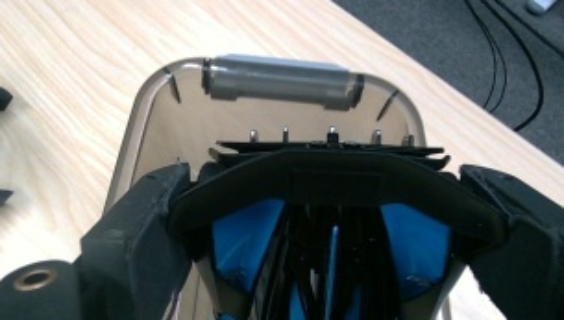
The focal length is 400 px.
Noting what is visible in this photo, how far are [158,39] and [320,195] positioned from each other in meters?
0.38

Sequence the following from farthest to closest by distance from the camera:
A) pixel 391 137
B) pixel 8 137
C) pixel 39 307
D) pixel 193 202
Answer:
pixel 8 137
pixel 391 137
pixel 193 202
pixel 39 307

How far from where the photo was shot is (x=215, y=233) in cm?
8.5

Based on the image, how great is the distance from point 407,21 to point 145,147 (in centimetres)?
133.7

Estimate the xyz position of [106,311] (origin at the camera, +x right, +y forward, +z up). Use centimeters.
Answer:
(-2.9, 6.6, -2.5)

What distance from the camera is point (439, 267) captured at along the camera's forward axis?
3.26 inches

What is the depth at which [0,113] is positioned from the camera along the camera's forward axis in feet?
1.15

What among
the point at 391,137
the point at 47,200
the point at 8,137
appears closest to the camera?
the point at 391,137

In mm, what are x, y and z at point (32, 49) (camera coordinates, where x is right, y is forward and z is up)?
(-238, 386, 106)

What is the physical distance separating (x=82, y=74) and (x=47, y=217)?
5.49 inches

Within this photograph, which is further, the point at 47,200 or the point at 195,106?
the point at 47,200

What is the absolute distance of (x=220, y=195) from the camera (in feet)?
0.25

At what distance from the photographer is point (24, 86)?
366 mm

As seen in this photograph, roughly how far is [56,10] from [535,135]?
4.180 feet

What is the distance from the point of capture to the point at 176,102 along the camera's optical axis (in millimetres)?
249

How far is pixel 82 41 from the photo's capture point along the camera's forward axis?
395mm

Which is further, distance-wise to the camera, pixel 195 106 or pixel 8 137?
pixel 8 137

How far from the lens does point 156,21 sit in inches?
16.42

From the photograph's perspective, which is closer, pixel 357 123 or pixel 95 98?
pixel 357 123

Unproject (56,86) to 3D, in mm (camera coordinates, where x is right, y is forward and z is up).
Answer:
(-206, 369, 68)

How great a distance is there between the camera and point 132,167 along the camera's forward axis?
0.689ft

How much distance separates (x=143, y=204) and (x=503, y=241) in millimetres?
69

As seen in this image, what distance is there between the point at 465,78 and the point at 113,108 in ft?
3.91
